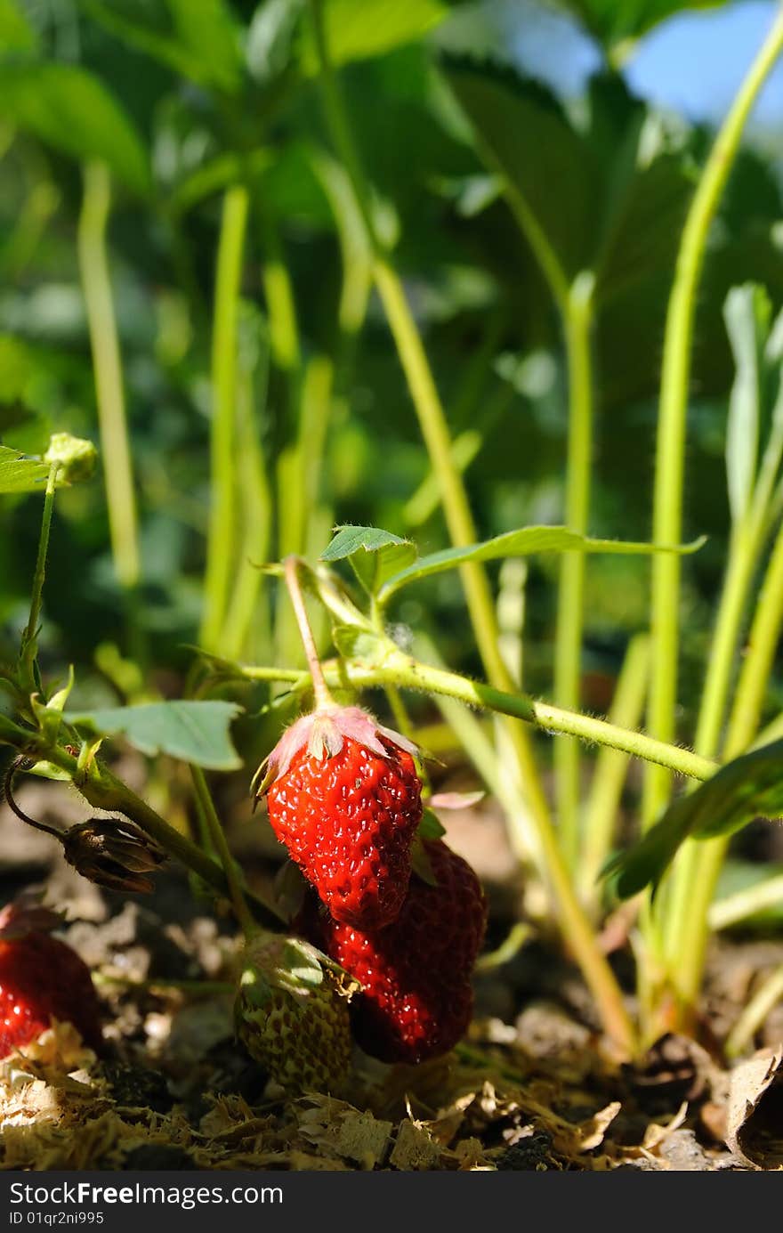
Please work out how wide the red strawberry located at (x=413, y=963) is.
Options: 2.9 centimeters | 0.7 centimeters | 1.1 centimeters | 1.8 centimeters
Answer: 2.9 centimeters
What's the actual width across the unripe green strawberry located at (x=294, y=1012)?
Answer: 2.0 centimeters
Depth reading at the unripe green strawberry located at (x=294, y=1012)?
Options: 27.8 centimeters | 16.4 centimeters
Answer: 27.8 centimeters
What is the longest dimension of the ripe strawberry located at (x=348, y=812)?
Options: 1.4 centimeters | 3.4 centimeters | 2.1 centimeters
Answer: 3.4 centimeters
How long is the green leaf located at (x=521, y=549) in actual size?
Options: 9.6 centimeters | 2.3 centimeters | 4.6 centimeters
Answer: 4.6 centimeters
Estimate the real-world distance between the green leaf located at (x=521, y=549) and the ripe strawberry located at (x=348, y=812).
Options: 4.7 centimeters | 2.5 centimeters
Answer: 4.7 centimeters
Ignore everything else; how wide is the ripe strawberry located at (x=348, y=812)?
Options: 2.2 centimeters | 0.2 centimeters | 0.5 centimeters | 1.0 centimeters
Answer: 2.2 centimeters
